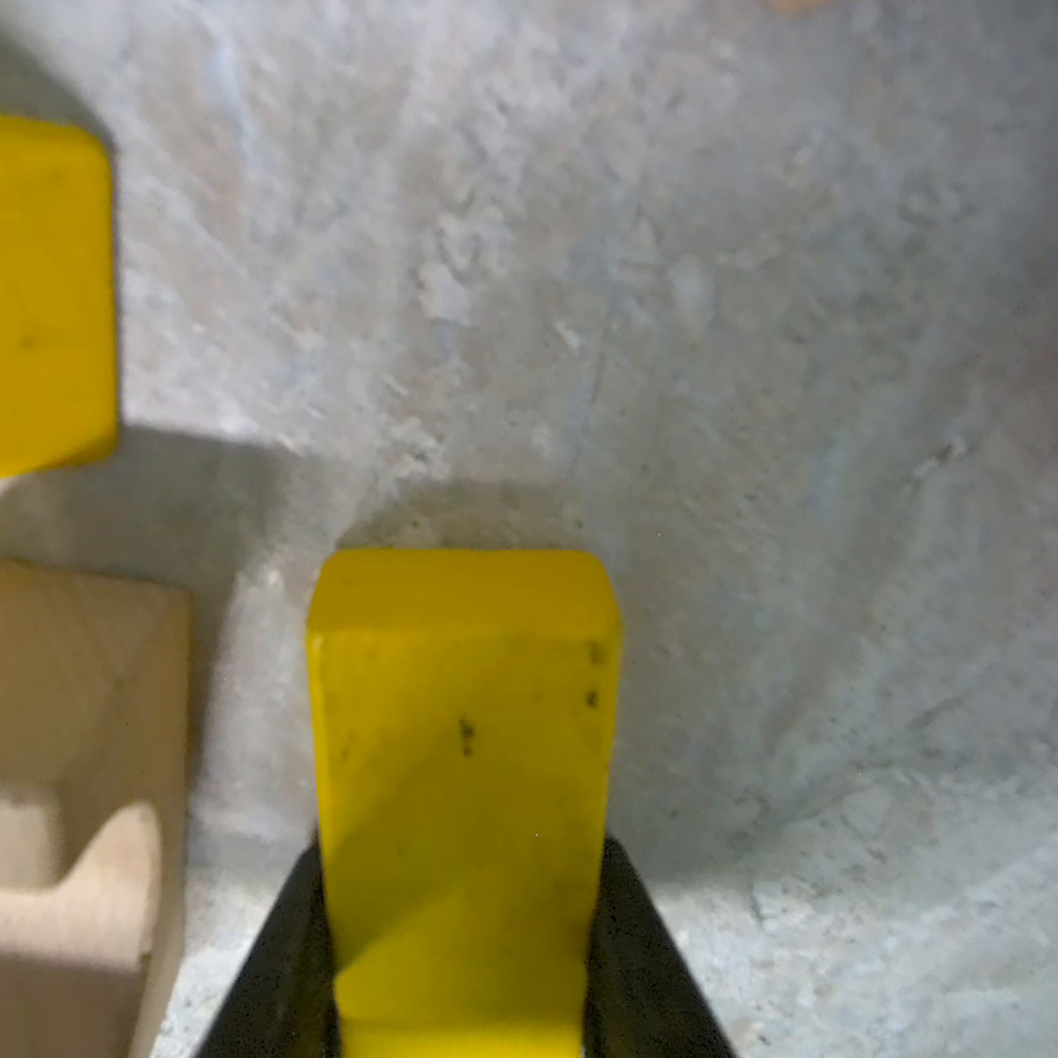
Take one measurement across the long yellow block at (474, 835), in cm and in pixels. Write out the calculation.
True span ≈ 2.9 cm
Endpoints: (321, 835), (602, 835)
Span in the image = 602 - 321 = 281 px
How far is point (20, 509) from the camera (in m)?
0.075
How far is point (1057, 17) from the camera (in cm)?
6.1
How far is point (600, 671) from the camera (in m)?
0.068
